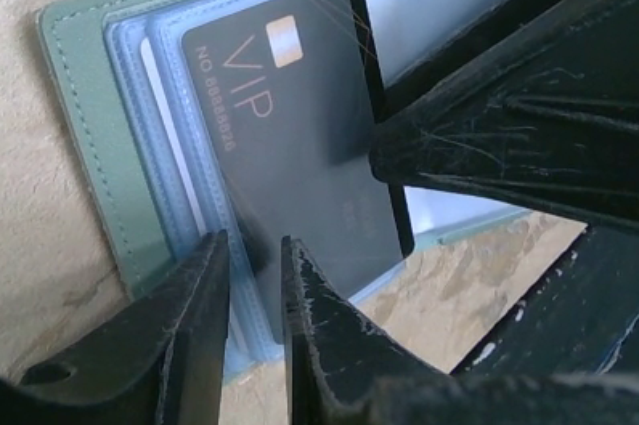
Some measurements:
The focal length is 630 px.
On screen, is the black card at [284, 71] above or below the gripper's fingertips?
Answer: The black card at [284, 71] appears above the gripper's fingertips in the photo.
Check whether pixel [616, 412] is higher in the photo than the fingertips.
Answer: No.
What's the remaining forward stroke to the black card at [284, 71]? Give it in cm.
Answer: Around 3.3 cm to go.
